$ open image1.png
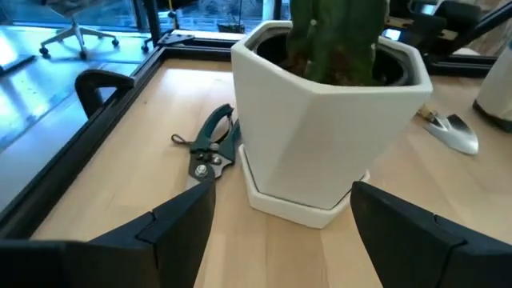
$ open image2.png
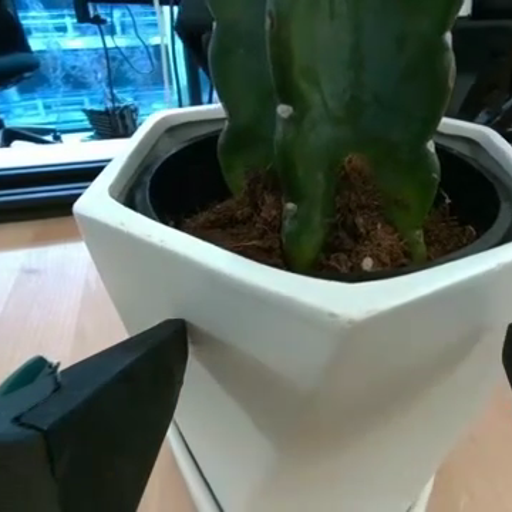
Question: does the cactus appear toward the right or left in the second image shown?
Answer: right

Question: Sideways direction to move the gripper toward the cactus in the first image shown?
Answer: right

